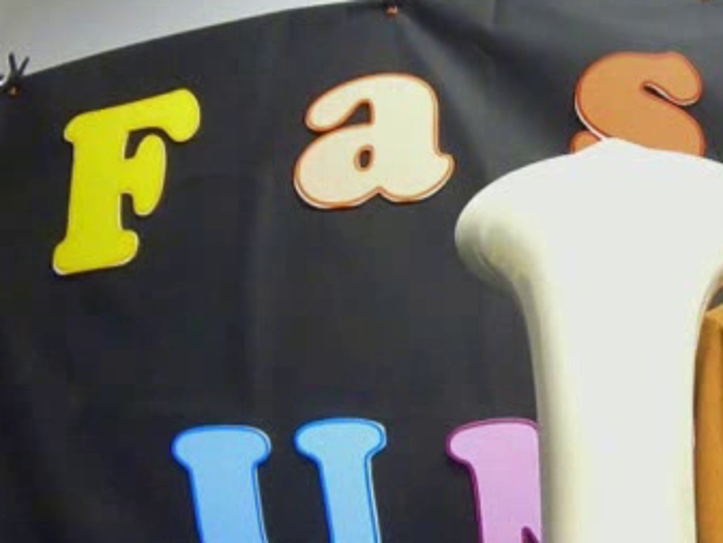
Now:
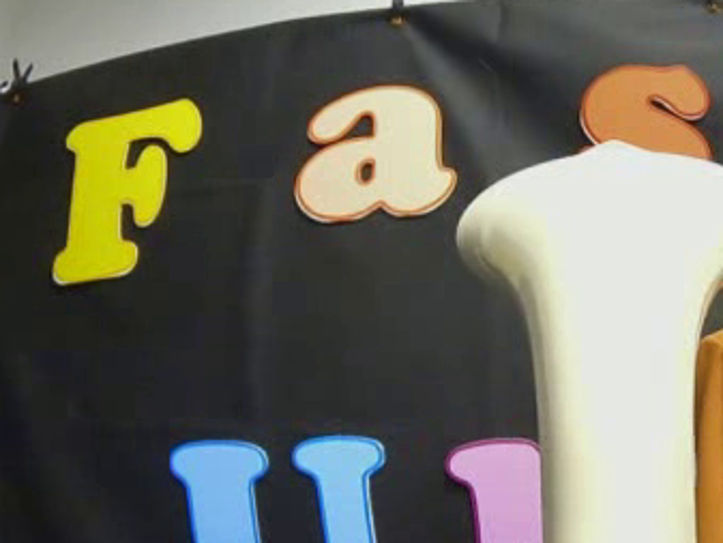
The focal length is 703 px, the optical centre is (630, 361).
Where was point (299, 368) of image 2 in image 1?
[299, 353]
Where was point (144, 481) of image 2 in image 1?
[147, 468]
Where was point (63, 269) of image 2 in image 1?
[63, 259]
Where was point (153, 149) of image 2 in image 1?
[151, 139]
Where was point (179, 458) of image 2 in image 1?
[181, 444]
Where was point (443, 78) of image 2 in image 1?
[438, 66]
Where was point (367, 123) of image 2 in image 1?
[365, 111]
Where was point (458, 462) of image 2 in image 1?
[459, 442]
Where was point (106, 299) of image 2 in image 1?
[106, 288]
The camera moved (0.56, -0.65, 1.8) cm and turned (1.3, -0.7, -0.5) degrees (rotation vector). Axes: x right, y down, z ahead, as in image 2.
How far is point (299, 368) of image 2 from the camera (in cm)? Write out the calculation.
Match in image 1: (299, 353)
Lens distortion: too large to triangulate
Depth ≈ 87.2 cm
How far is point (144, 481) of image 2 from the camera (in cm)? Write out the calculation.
Match in image 1: (147, 468)
Lens distortion: too large to triangulate
Depth ≈ 81.2 cm
